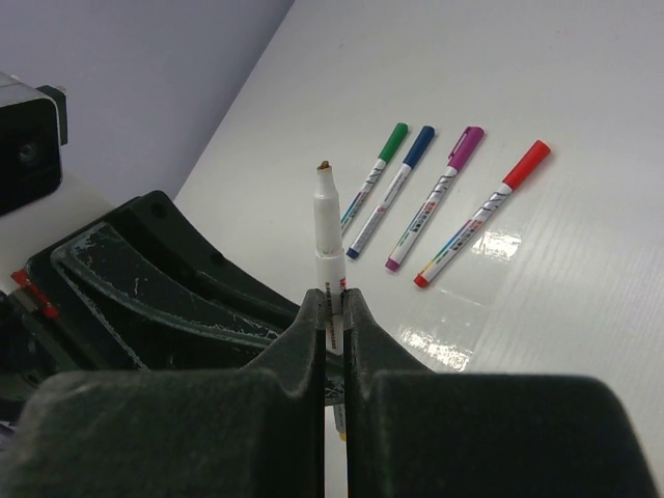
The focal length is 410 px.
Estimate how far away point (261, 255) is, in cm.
46.9
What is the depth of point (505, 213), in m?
0.299
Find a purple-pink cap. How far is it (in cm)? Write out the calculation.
Position in the image: (473, 134)
Opposite edges: (452, 166), (477, 127)
Size in pixels = √((477 − 452)² + (166 − 127)²) = 46 px
Physical size ≈ 3.9 cm
Depth = focal length × physical size / size in pixels = 410 × 3.9 / 46 = 34.8 cm
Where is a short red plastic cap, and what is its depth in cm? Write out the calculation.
Position in the image: (541, 149)
Opposite edges: (507, 184), (545, 144)
Size in pixels = √((545 − 507)² + (184 − 144)²) = 55 px
Physical size ≈ 3.8 cm
Depth = focal length × physical size / size in pixels = 410 × 3.8 / 55 = 28.3 cm
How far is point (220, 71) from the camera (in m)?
0.728
